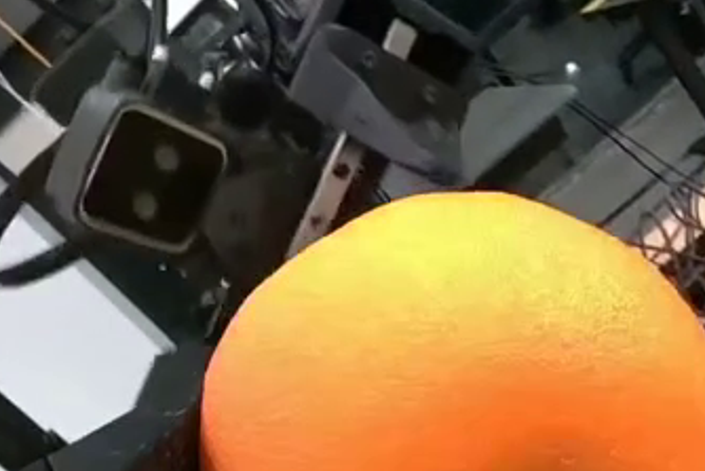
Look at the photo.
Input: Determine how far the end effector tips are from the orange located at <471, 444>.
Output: about 0.032 m
